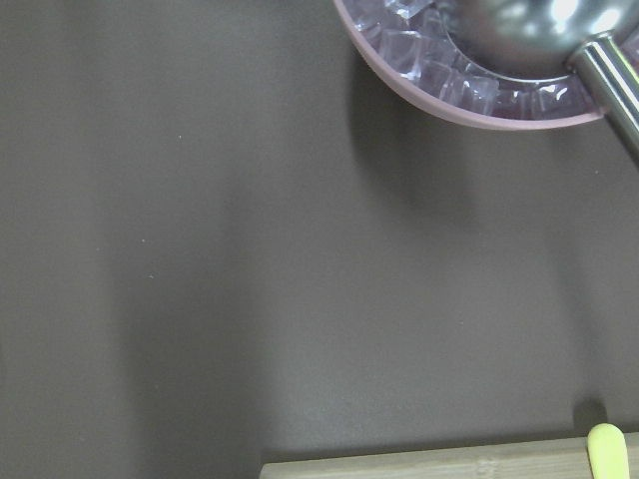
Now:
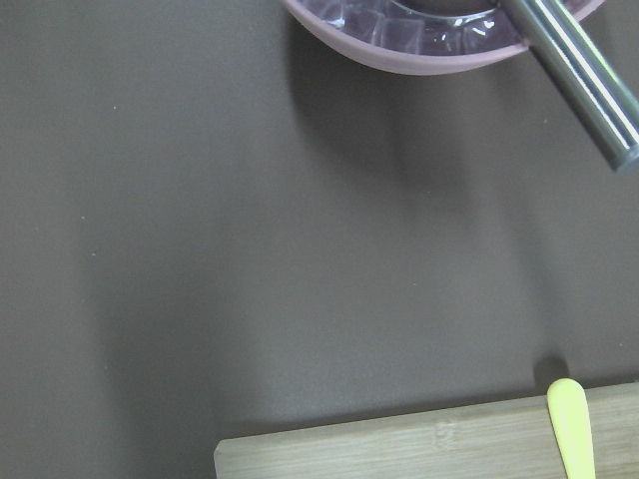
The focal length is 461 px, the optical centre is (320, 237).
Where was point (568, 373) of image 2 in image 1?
[607, 418]
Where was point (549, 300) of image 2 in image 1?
[592, 345]
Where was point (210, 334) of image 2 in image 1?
[259, 360]
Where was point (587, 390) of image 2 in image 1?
[626, 435]
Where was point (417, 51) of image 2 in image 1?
[486, 111]
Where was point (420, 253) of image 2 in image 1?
[468, 293]
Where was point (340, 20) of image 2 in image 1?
[413, 73]
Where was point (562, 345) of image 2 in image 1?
[602, 390]
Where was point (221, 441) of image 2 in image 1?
[265, 465]
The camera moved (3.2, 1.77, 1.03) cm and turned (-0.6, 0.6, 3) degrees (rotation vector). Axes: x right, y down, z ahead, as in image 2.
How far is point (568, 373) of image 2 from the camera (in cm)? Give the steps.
Match in image 1: (607, 418)
Lens distortion: small
Without the rotation = (607, 418) rotated by (0.6, -0.6, -3) degrees = (608, 396)
Disparity in x = 608 - 568 = 40 px
Pixels from centre = 608 - 320 = 288 px
Depth = (focal length · move right - pixels from centre · move ahead) / disparity = (461 · 3.2 - 288 · 1.03) / 40 = (1475.2 - 296.64) / 40 = 1178.56 / 40 = 29.5 cm
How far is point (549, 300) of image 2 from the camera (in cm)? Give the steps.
Match in image 1: (592, 345)
Lens distortion: small
Without the rotation = (592, 345) rotated by (0.6, -0.6, -3) degrees = (590, 325)
Disparity in x = 590 - 549 = 41 px
Pixels from centre = 590 - 320 = 270 px
Depth = (focal length · move right - pixels from centre · move ahead) / disparity = (461 · 3.2 - 270 · 1.03) / 41 = (1475.2 - 278.1) / 41 = 1197.1 / 41 = 29.2 cm
